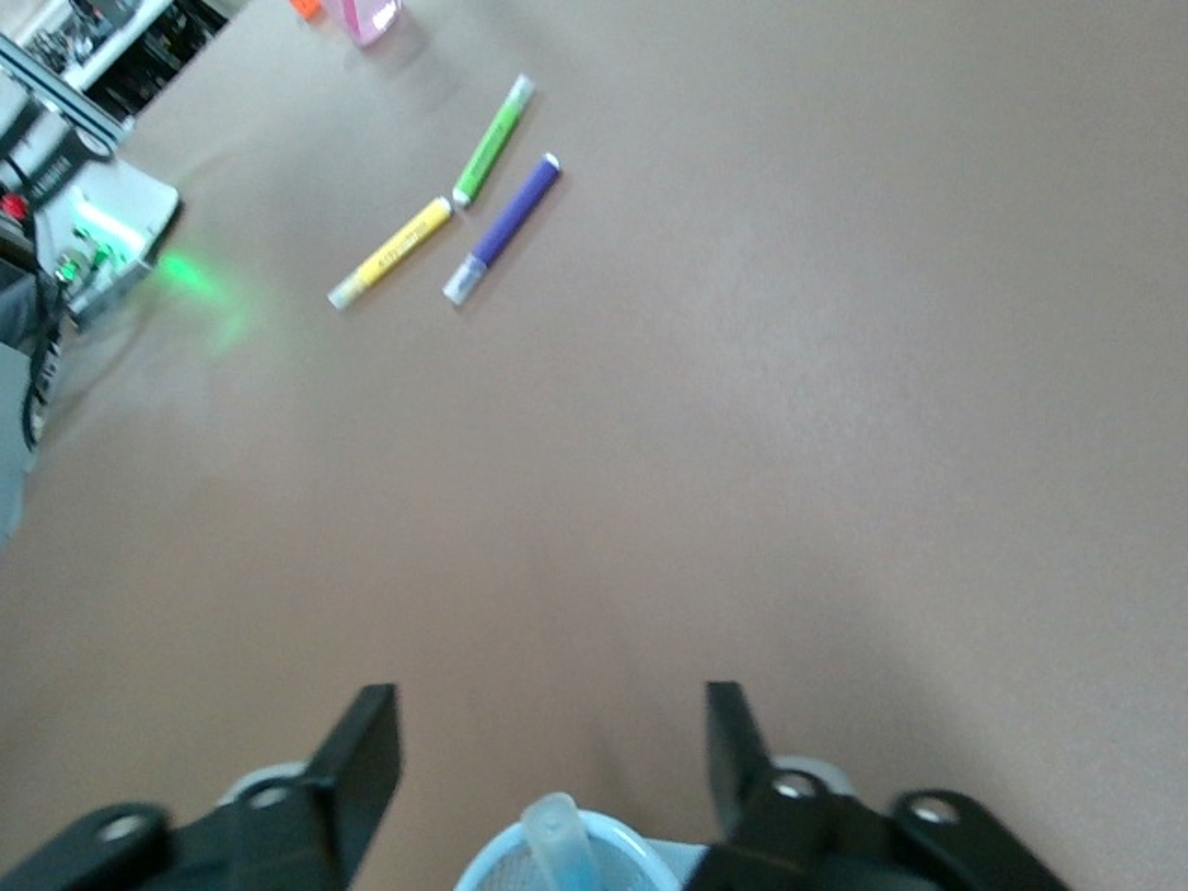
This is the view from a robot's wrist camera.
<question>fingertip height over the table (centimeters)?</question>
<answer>14.6 cm</answer>
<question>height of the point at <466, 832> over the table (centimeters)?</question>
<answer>0.0 cm</answer>
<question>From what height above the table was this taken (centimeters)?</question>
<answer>28.8 cm</answer>
